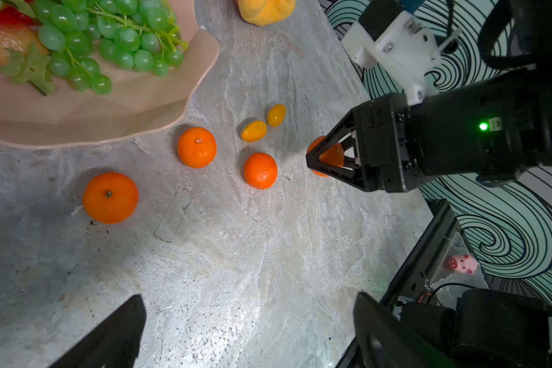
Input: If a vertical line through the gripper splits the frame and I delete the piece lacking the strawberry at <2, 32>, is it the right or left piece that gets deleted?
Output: Right.
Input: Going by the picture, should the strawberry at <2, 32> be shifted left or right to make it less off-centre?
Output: Right.
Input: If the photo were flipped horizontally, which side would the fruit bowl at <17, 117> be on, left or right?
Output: Right.
